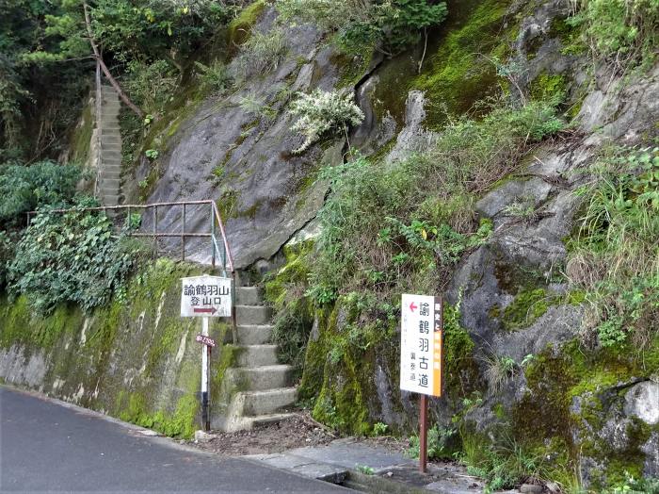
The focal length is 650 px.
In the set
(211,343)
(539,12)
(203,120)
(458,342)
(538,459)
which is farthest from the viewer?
(203,120)

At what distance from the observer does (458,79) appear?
34.8 ft

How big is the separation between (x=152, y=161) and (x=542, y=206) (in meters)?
11.0

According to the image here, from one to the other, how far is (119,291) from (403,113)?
5863mm

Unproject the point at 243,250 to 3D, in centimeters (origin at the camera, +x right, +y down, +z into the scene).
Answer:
(-149, 6, 1118)

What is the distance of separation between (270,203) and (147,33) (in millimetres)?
7805

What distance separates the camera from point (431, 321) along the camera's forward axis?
6457 millimetres

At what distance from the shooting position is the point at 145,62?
18438 millimetres

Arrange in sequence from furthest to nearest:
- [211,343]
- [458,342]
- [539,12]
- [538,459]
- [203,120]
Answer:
[203,120]
[539,12]
[211,343]
[458,342]
[538,459]

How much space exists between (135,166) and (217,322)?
8.55 m

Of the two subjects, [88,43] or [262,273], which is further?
[88,43]

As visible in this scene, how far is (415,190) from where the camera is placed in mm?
8445

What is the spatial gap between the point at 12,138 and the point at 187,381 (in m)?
13.3

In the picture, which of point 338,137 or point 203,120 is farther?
point 203,120

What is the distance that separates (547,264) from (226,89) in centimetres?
1132

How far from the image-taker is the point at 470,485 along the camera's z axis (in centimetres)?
607

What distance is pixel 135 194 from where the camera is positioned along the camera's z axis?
15.9 m

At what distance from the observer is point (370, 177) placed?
8.56 m

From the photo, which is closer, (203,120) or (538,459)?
(538,459)

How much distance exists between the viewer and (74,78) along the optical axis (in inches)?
782

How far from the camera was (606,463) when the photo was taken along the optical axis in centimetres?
536

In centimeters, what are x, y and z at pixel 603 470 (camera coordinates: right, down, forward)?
(227, 185, 536)

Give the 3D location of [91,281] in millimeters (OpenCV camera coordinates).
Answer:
(-4451, 643, 12117)
